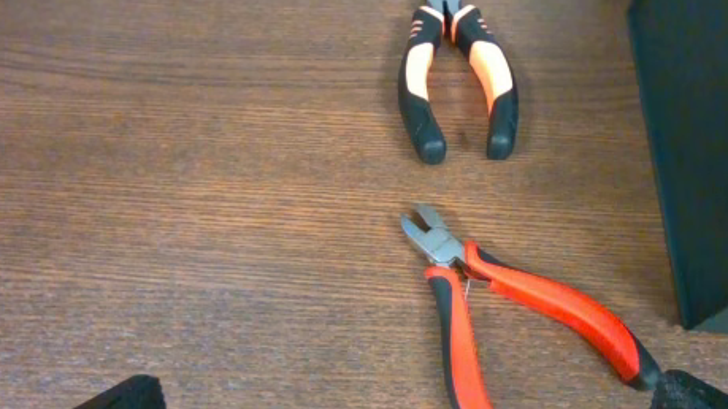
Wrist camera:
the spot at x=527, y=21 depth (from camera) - 27.5 centimetres.
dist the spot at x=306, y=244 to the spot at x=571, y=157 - 12.4 centimetres.
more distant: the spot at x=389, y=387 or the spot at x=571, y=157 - The spot at x=571, y=157.
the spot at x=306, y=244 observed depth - 21.6 centimetres.
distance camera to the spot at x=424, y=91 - 23.4 centimetres.
